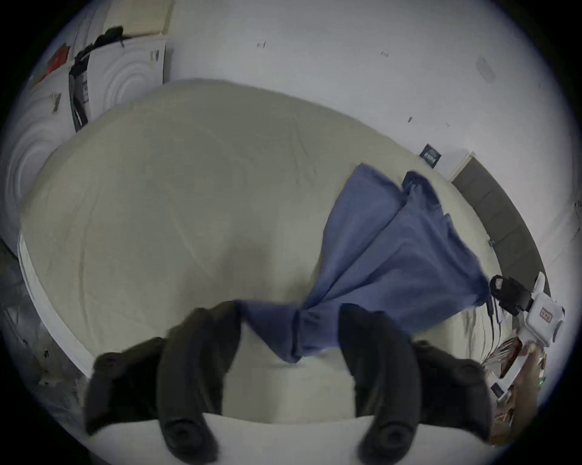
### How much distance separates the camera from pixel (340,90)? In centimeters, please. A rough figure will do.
Close to 65 cm.

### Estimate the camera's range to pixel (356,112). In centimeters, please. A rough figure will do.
Maybe 74 cm.

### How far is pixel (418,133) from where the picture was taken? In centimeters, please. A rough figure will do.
The depth is 73 cm.

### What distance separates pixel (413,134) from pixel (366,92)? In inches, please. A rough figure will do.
15 in or so.

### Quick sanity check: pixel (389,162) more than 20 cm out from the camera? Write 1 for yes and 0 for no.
1

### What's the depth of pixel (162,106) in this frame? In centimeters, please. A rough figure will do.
Around 29 cm.

